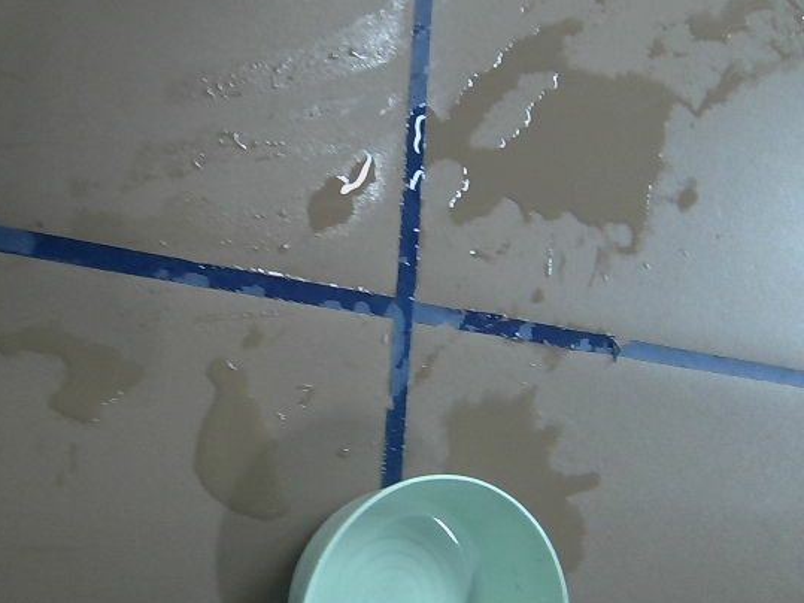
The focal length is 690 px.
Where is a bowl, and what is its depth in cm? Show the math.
Position in the image: (431, 579)
Opposite edges: (294, 577), (563, 577)
Span in the image = 563 - 294 = 269 px
Actual span ~ 11.2 cm
Depth = focal length * actual span / span in the image = 690 * 11.2 / 269 = 28.7 cm
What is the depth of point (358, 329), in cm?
31.3
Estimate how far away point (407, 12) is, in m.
0.339
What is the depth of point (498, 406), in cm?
33.5
